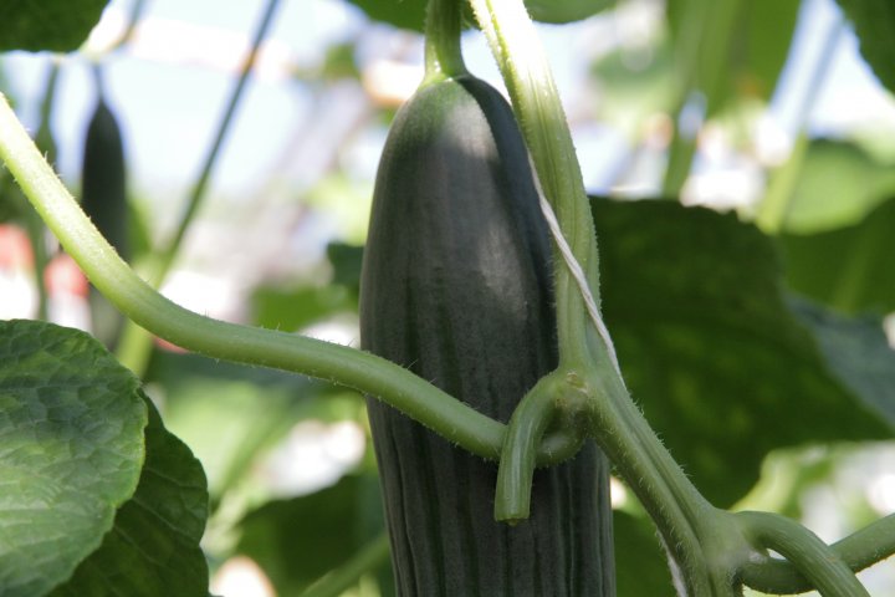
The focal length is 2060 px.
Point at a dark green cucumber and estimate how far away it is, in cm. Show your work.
Position in the image: (105, 178)
Edges: (100, 97), (123, 258)
Size in pixels = √((123 - 100)² + (258 - 97)²) = 163 px
Physical size ≈ 15.0 cm
Distance from the camera = focal length · physical size / size in pixels = 2060 · 15.0 / 163 = 189.6 cm
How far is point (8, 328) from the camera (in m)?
1.382
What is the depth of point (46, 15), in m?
1.636
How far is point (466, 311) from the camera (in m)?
1.369
